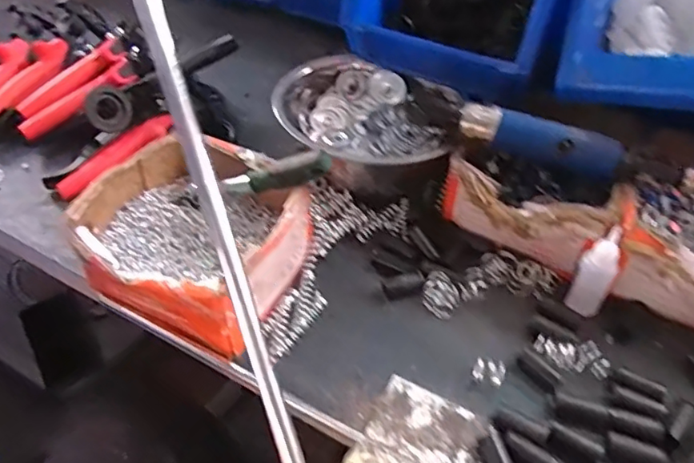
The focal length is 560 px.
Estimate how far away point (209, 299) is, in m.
0.411
